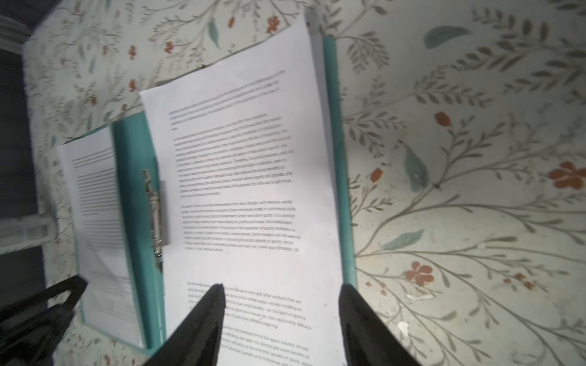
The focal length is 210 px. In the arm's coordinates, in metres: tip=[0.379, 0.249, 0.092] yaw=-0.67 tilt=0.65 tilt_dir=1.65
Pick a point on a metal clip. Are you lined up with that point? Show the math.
Metal clip: at (153, 195)
Going straight down, the gripper lands at: (325, 245)
Error right in the image ~ -0.208 m
Error up in the image ~ 0.032 m
Image right, in the arm's axes = (cos(yaw), sin(yaw)) = (cos(-0.67), sin(-0.67)) = (0.784, -0.621)
Image up, in the arm's axes = (-sin(yaw), cos(yaw)) = (0.621, 0.784)
Move = error right * image right + error up * image up = -0.208 * (0.784, -0.621) + 0.032 * (0.621, 0.784) = (-0.143, 0.154) m
New position = tip + move = (0.379, 0.249) + (-0.143, 0.154) = (0.236, 0.403) m
Distance to move = sqrt((-0.143)**2 + 0.154**2) = 0.210 m
Lined up (within 0.02 m)? 0.210 >= 0.02, so no
